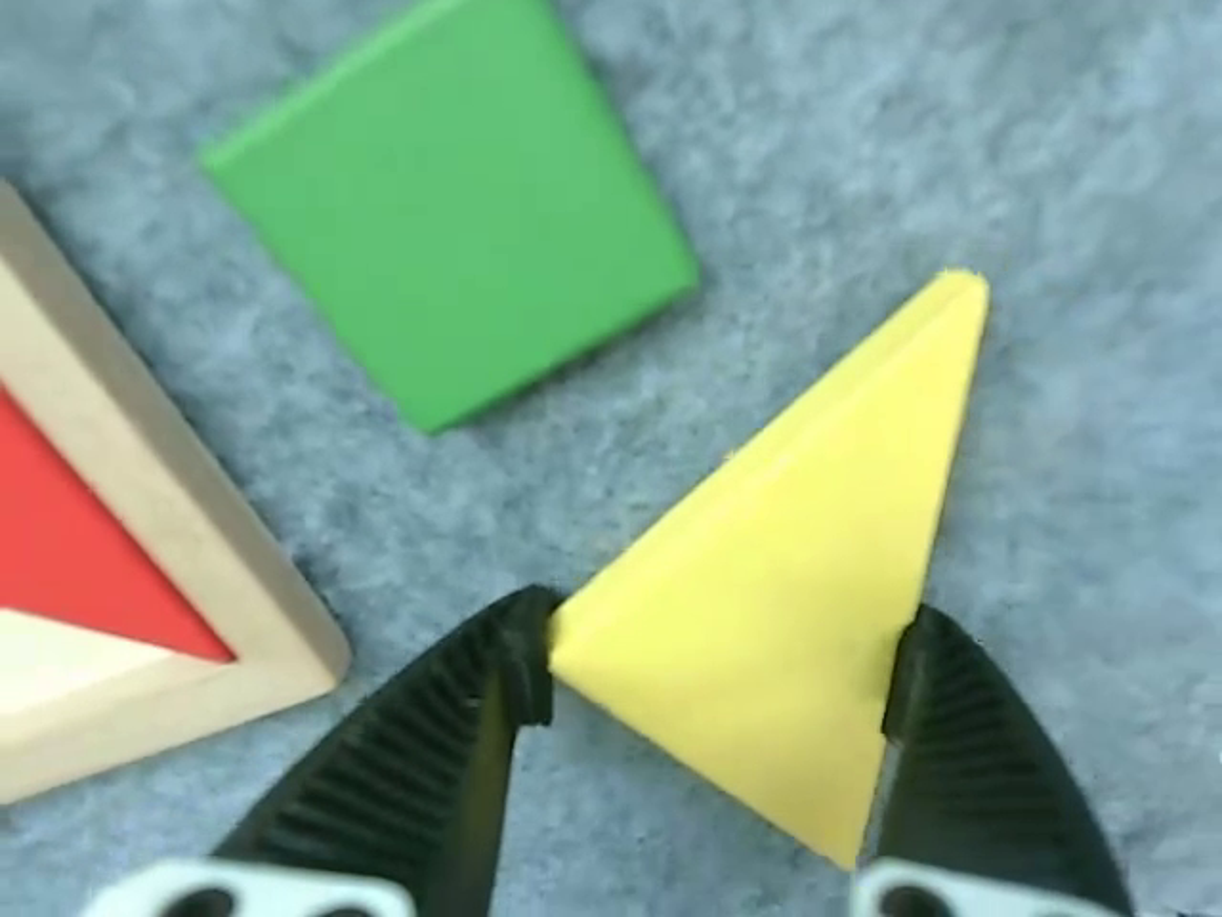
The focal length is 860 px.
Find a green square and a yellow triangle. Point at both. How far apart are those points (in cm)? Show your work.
Green square: pixel (449, 203), depth ≈ 8.2 cm
Yellow triangle: pixel (783, 614), depth ≈ 10.7 cm
Offset in the image plane ≈ 5.7 cm
Depth offset = 10.7 − 8.2 = 2.5 cm
Straight-line distance = √(offset in the image plane² + depth offset²) = √(5.7² + 2.5²) = 6.2 cm
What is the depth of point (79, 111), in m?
0.09
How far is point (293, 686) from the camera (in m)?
0.11
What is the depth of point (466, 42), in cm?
7.5
